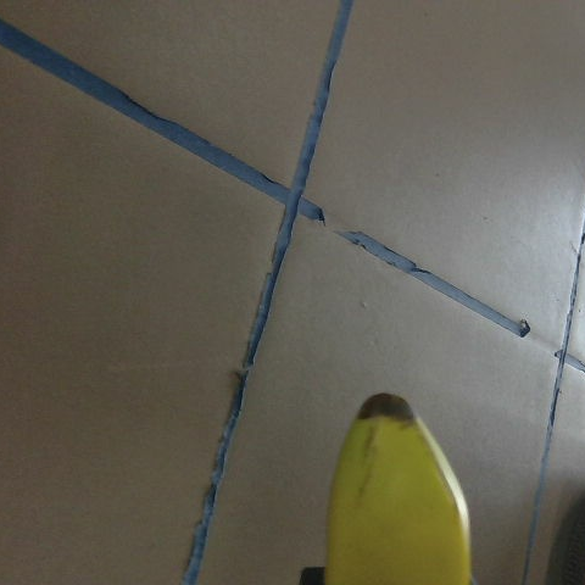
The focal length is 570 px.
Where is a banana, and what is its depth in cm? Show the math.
Pixel: (397, 506)
Edges: (332, 489), (460, 489)
Size in pixels = 460 - 332 = 128 px
Real size ~ 3.4 cm
Distance = focal length * real size / size in pixels = 570 * 3.4 / 128 = 15.1 cm
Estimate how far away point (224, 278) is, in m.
0.313
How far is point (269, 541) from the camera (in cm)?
34.2
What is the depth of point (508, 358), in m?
0.530
